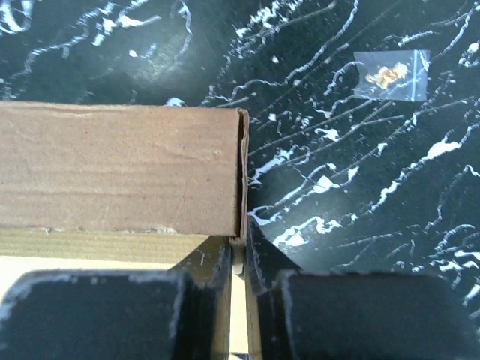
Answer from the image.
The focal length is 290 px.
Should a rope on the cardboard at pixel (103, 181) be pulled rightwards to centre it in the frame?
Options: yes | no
yes

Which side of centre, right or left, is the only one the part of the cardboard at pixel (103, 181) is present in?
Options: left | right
left

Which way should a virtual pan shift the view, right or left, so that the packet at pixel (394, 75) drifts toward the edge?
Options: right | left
left

